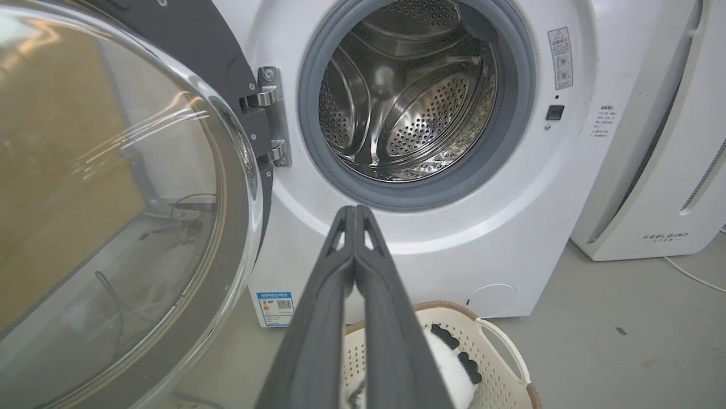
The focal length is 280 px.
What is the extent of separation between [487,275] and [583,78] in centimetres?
36.3

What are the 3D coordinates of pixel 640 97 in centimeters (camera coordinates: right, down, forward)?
(64.9, -23.2, 59.4)

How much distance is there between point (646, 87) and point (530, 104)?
458 mm

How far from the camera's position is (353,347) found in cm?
46.9

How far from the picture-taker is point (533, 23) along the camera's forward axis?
336 mm

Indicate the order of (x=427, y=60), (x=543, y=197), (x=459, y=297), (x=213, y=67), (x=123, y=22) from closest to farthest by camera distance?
(x=123, y=22) → (x=213, y=67) → (x=543, y=197) → (x=459, y=297) → (x=427, y=60)

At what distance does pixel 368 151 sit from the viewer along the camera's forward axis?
0.809m

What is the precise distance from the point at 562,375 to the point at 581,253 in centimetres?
43.9

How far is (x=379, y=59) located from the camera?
68.2cm

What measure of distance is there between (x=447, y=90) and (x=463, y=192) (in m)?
0.355

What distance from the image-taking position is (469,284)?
0.545 meters

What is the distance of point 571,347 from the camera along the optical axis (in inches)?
22.38

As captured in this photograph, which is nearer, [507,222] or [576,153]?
[576,153]

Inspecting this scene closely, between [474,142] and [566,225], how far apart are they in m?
0.222

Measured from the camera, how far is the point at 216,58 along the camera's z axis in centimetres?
26.6

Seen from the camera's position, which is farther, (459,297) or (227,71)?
(459,297)

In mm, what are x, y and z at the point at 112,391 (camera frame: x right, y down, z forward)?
(-218, 171, 231)

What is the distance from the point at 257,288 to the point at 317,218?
19.8cm

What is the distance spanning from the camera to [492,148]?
16.96 inches

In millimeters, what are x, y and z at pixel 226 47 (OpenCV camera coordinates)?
(-133, -152, 273)

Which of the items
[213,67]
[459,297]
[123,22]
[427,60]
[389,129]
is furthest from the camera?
[389,129]

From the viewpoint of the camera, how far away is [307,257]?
492 mm

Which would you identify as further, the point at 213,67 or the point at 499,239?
the point at 499,239
